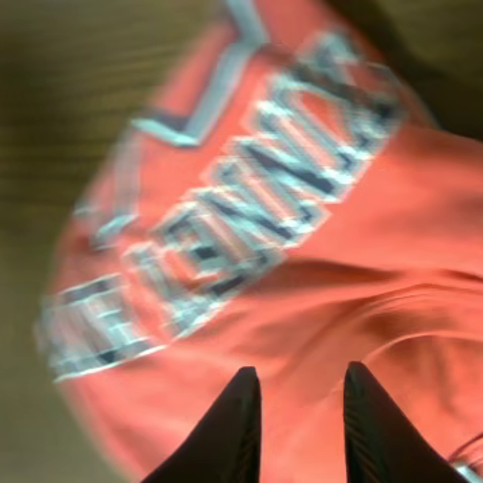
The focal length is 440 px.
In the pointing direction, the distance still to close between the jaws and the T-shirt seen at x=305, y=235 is 10.2 centimeters.
